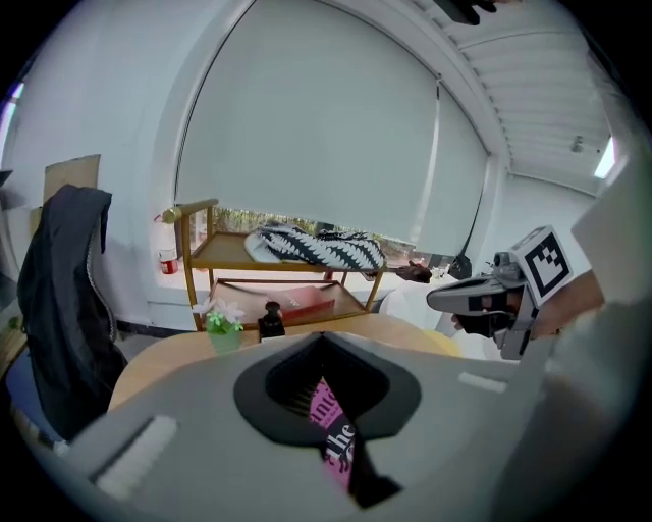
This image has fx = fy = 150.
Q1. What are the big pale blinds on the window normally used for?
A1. Blocking sunlight and giving privacy

Q2. Which of the spot at 450,263 or the spot at 206,288 is the shorter distance from the camera?
A2. spot at 206,288

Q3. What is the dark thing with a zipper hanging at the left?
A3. It is a dark jacket.

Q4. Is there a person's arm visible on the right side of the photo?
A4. Yes, part of a person's arm can be seen on the right.

Q5. At what distance from the camera does the striped blanket at 316,248 appear? Give it in centimeters.
A5. 40.8

Q6. How far into the scene is the wooden shelf at 204,262, counting from the camera? Give it in centimeters.
A6. 31.3

Q7. checking depth order, the spot at 403,265 or the spot at 195,274 nearer the camera?
A7. spot at 195,274

